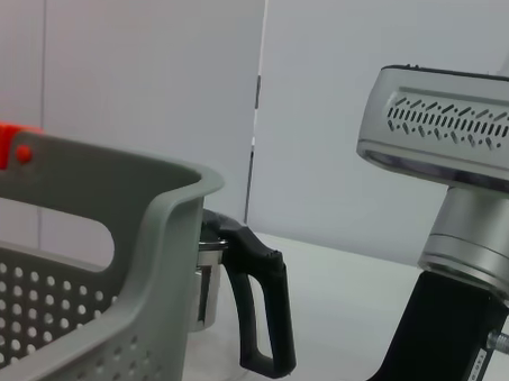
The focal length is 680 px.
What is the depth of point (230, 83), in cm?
79.9
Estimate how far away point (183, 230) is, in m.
0.266
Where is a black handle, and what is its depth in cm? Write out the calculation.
Location: (248, 259)
Endpoints: (237, 222), (280, 376)
Span in the image = sqrt((280 - 237)^2 + (376 - 222)^2) = 160 px
True span: about 11.4 cm
Distance = focal length * true span / span in the image = 680 * 11.4 / 160 = 48.5 cm
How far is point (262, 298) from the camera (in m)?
0.621
